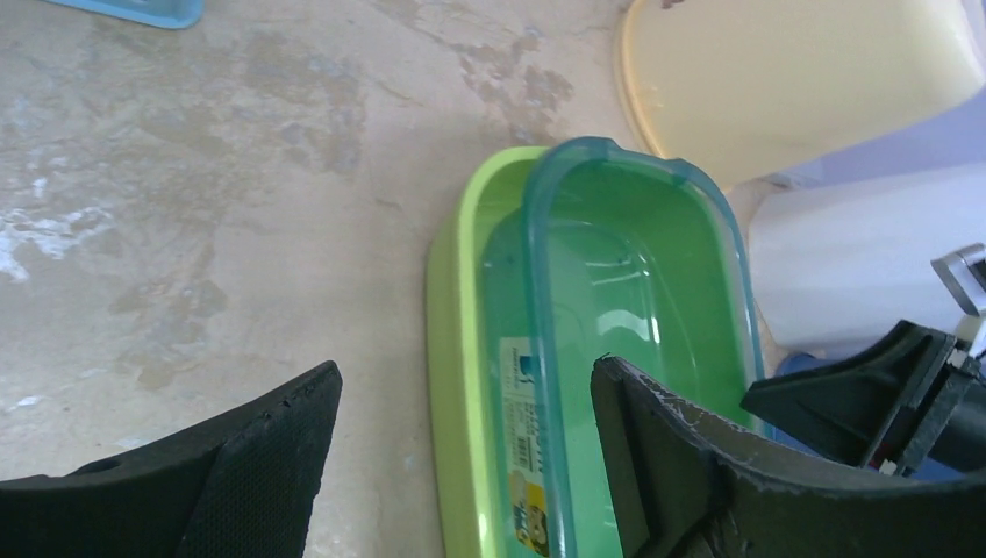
How far must I push the gripper forward so the fingertips line up with the barcode label?
35 mm
How far is the barcode label displaced sideways from the gripper fingers?
Right by 20 mm
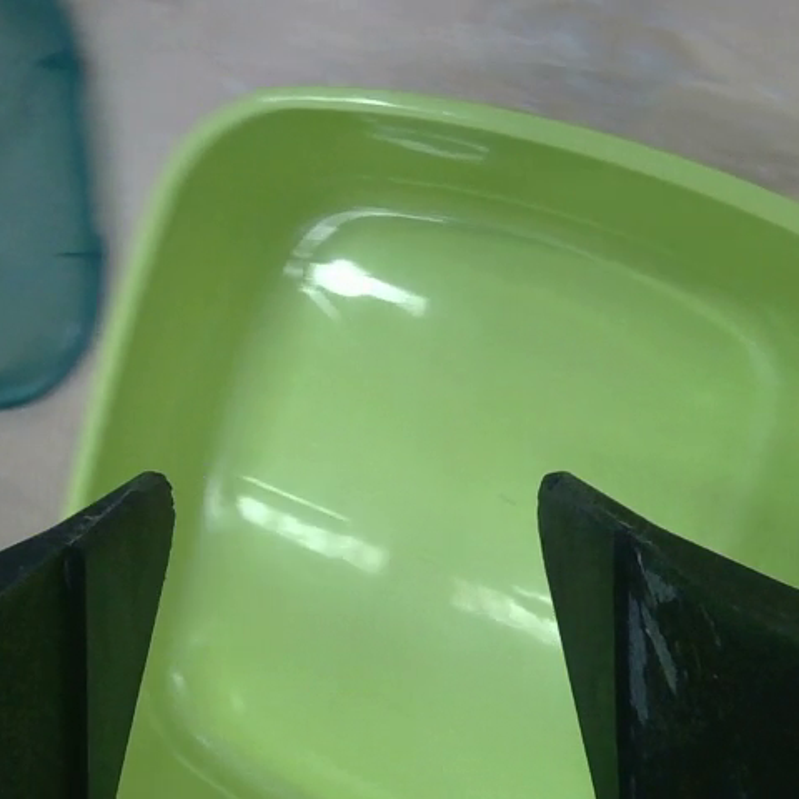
How far must I push the gripper forward so the fingertips line up with the green tub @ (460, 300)?
160 mm
How far is the green tub displaced sideways from the gripper fingers?
Right by 45 mm
